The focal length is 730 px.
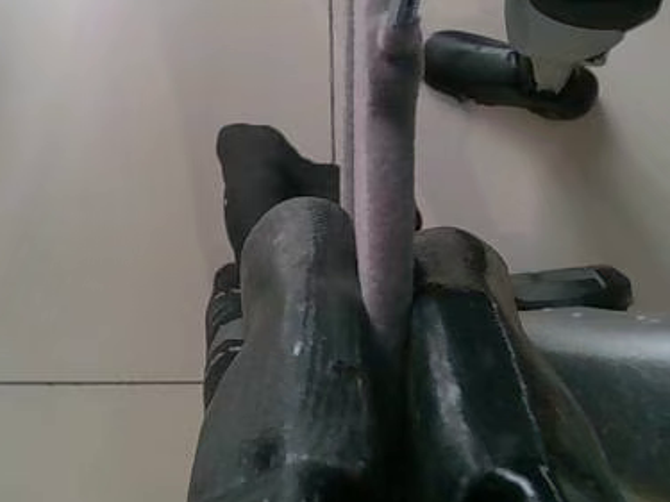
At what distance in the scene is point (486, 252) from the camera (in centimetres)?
8.2

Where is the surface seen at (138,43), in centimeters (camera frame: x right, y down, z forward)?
(-20.5, -21.6, 72.6)

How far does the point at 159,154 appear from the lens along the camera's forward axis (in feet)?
2.40

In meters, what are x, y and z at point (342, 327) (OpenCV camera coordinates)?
(0.001, 0.007, 0.068)

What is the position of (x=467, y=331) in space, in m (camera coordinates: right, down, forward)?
(0.012, 0.007, 0.068)

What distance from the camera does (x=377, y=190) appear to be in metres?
0.07

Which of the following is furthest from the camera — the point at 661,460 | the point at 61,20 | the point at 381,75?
the point at 61,20

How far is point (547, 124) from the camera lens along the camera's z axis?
29.84 inches

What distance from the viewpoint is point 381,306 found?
72 millimetres

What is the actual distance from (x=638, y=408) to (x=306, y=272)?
0.875ft

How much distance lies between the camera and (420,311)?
0.234ft

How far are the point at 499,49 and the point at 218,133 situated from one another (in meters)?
0.30

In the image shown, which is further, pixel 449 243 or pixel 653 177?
pixel 653 177

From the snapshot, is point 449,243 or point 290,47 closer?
point 449,243

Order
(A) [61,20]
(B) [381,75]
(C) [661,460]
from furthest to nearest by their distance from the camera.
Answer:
(A) [61,20]
(C) [661,460]
(B) [381,75]

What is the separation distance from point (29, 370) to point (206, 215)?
24.3 centimetres

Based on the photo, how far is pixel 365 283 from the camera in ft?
0.24

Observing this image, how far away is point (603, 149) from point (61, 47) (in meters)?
0.58

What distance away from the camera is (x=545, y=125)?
758 mm

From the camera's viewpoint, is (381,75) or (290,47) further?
(290,47)

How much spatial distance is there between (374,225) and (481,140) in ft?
2.34

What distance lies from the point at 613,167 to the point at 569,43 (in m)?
0.29

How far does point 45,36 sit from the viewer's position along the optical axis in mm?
726
